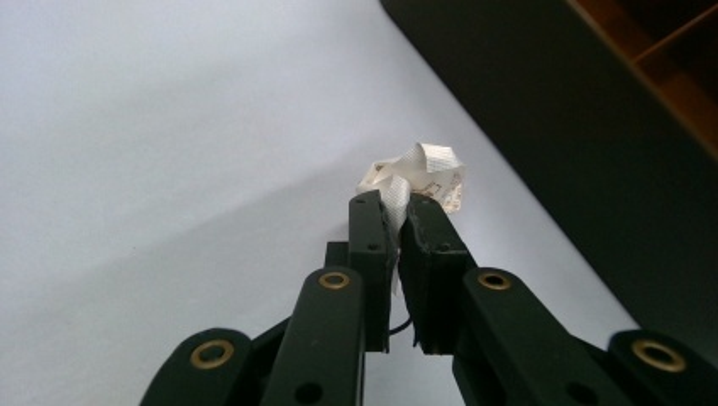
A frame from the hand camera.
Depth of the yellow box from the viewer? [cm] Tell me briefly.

I can't see the yellow box here.

At which pixel can you see the crumpled white wrapper, and how far away, in cm?

(415, 176), 10.2 cm

Report the depth value at the spot at pixel (204, 281). [cm] Tell me briefly.

I'd estimate 12.2 cm.

What's nearer the camera in this picture, the spot at pixel (334, 212) or the spot at pixel (363, 220)? Tell me briefly.

Pretty sure it's the spot at pixel (363, 220).

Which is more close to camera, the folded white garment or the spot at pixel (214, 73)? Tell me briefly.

There isn't a folded white garment in this view.

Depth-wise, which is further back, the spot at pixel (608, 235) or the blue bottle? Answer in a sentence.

I can't tell, because I don't see any blue bottle.

